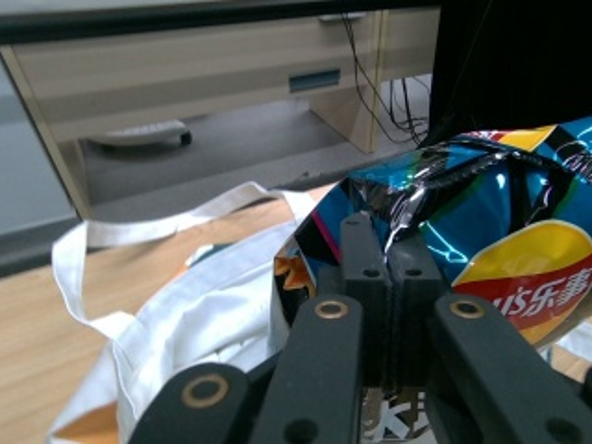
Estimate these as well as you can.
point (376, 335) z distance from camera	8.1 centimeters
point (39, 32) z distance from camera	83.6 centimeters
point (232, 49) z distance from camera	131.7 centimeters
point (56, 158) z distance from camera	128.0 centimeters
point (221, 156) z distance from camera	179.6 centimeters
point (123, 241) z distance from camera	43.2 centimeters
